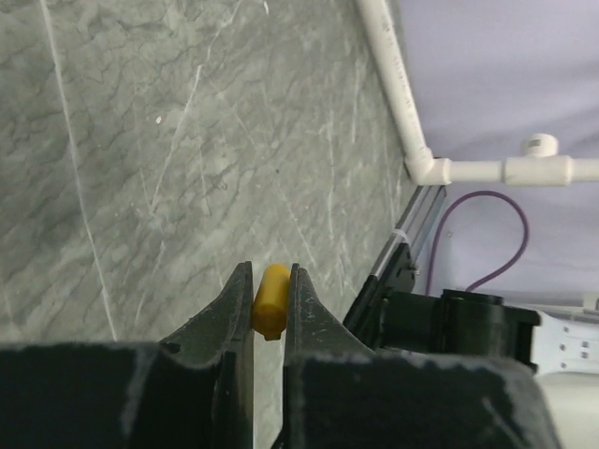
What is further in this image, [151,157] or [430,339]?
[430,339]

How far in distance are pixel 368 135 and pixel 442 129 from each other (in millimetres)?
225

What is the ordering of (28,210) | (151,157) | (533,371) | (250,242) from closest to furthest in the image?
1. (28,210)
2. (151,157)
3. (250,242)
4. (533,371)

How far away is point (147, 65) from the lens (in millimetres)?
210

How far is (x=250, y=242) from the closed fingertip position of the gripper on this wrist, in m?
0.136

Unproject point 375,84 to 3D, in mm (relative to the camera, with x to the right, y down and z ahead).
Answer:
(82, -151, 439)

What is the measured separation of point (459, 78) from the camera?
0.549 metres

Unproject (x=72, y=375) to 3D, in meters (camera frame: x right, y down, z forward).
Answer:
(-0.018, 0.012, 0.032)

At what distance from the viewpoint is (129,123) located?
203 mm

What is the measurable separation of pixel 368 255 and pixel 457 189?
0.980ft

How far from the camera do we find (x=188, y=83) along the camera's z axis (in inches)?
9.15

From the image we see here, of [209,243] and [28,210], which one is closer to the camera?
[28,210]

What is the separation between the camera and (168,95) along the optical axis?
0.727 ft

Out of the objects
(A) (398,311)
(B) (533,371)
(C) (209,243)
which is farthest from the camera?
(A) (398,311)

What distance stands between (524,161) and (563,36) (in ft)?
0.516

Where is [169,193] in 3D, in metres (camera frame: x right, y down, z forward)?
(-0.073, -0.018, 0.225)

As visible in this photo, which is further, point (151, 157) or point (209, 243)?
point (209, 243)

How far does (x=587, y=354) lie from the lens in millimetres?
380

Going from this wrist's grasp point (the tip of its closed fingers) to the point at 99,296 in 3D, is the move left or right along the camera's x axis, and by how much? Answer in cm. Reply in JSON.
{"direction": "left", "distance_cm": 8.9}

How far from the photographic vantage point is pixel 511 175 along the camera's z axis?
0.458 meters

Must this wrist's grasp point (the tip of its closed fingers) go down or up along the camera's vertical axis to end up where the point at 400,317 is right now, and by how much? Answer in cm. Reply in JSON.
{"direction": "down", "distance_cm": 8.0}

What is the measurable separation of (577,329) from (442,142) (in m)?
0.323

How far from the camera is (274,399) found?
0.103 feet

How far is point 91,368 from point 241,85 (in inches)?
10.18

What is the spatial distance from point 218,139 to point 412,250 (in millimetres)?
358

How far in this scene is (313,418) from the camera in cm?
3.0

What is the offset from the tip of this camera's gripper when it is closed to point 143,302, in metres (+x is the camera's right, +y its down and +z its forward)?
(-0.075, 0.023, 0.065)
